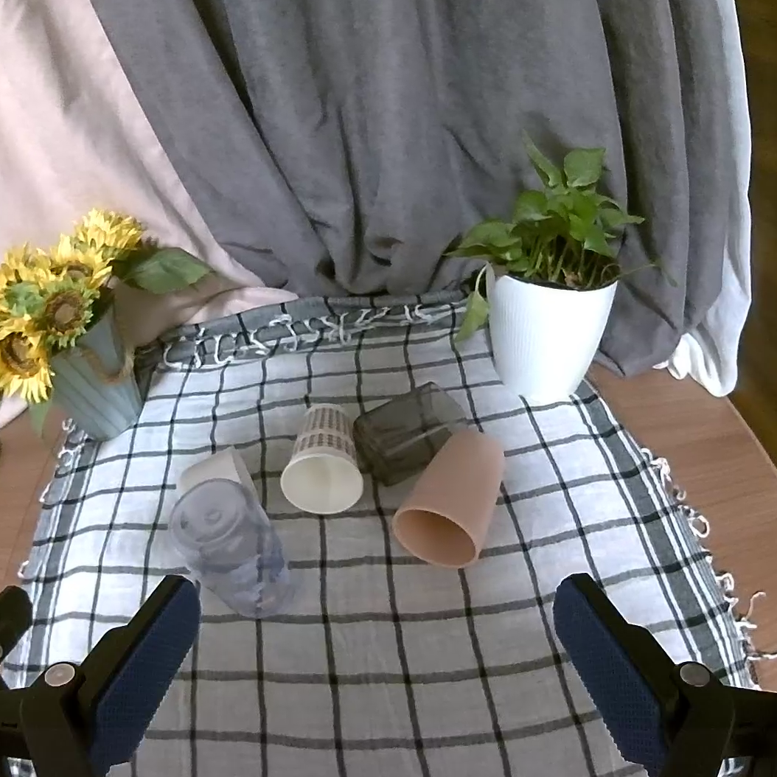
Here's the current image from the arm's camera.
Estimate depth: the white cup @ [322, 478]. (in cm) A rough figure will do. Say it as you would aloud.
Forty centimetres.
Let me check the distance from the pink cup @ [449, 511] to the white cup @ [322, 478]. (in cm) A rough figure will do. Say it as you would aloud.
Twelve centimetres.
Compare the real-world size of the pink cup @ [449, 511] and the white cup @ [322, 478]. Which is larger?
The pink cup.
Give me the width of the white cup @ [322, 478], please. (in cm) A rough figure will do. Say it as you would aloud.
Six centimetres.
